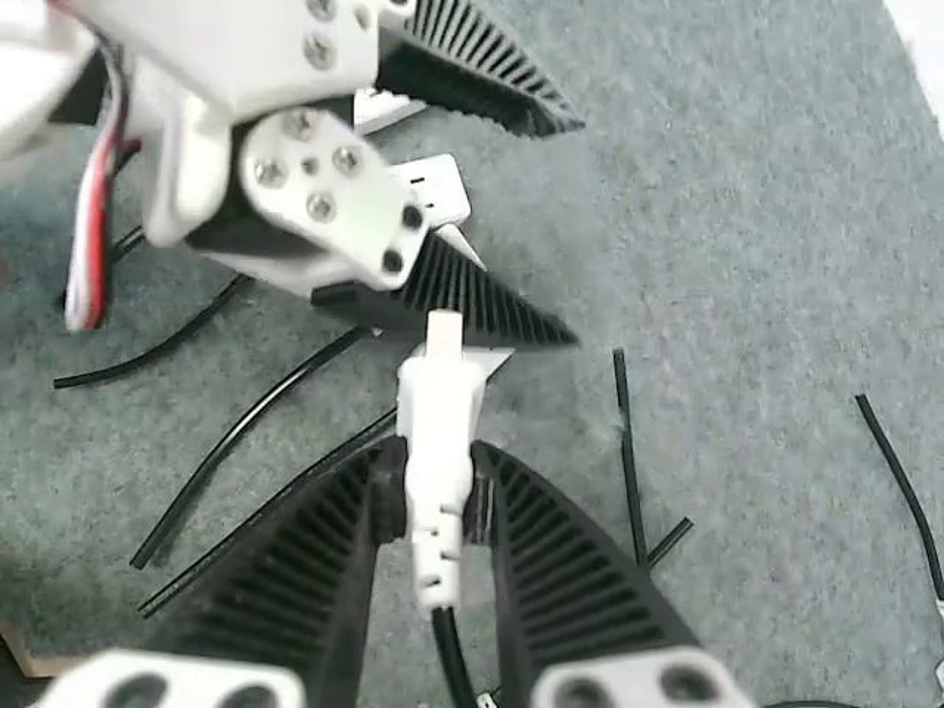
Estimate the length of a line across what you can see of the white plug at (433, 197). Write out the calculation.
True size ≈ 3.2 cm
Endpoints: (421, 159), (443, 225)
Apparent size = √((443 − 421)² + (225 − 159)²) = 70 px
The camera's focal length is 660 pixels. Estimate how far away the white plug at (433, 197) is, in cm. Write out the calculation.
Distance from the camera = focal length × true size ÷ apparent size = 660 × 3.2 ÷ 70 = 30.2 cm
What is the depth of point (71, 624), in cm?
25.2
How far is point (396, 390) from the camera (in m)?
0.301
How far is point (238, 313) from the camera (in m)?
0.281
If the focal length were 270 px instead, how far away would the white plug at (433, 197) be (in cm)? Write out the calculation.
Distance from the camera = focal length × true size ÷ apparent size = 270 × 3.2 ÷ 70 = 12.3 cm
